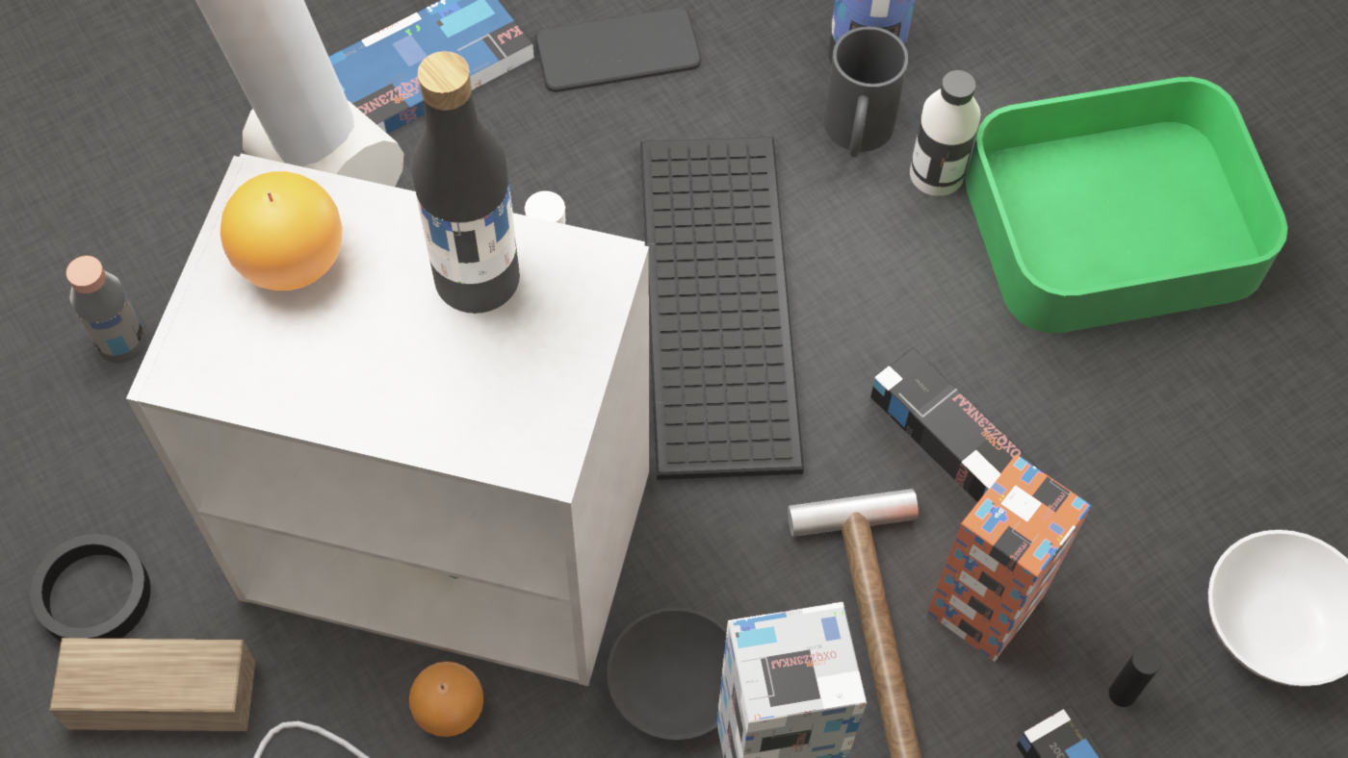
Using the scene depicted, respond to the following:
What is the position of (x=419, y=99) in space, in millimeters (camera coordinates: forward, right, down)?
(1768, -249, -273)

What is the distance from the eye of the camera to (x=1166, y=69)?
1.826 meters

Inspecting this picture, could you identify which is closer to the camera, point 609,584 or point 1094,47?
point 609,584

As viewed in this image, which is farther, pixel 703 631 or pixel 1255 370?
pixel 1255 370

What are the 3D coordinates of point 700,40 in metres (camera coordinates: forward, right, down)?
(1.836, 0.027, -0.343)

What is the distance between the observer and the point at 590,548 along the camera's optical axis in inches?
52.52

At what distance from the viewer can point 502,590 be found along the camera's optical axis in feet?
5.078

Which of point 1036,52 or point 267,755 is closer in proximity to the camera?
point 267,755

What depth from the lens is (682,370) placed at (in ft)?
5.388

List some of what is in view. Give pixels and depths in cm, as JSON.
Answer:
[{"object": "bottle", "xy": [946, 136], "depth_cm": 166.6}]

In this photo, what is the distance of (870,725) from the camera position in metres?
1.504

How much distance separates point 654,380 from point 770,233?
191mm

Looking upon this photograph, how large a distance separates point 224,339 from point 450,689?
0.375 metres

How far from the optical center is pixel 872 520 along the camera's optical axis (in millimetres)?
1570

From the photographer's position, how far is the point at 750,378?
1.636 m

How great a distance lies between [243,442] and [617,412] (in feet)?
1.016

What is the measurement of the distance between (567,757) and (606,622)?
12.0 cm

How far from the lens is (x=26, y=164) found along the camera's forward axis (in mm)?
1756
